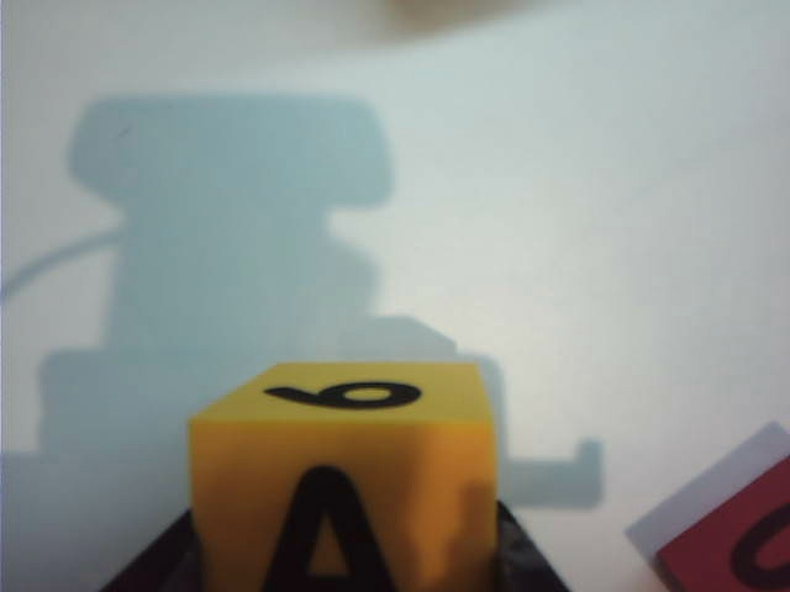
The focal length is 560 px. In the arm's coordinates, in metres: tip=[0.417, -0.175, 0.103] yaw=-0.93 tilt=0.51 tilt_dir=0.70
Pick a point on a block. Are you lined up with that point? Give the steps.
Block: pixel (343, 475)
Going straight down, the gripper lands at: (350, 521)
Gap right in the picture ≈ -0.001 m
Gap up in the picture ≈ 0.011 m
Picture right, in the arm's axes = (cos(yaw), sin(yaw)) = (cos(-0.93), sin(-0.93)) = (0.598, -0.802)
Picture up, in the arm's axes = (-sin(yaw), cos(yaw)) = (0.802, 0.598)
Move = gap right × picture right + gap up × picture up = -0.001 × (0.598, -0.802) + 0.011 × (0.802, 0.598) = (0.008, 0.007) m
New position = tip + move = (0.417, -0.175) + (0.008, 0.007) = (0.425, -0.168) m
Distance to move = √(0.008² + 0.007²) = 0.011 m
Lined up (within 0.02 m)? 0.011 < 0.02, so yes
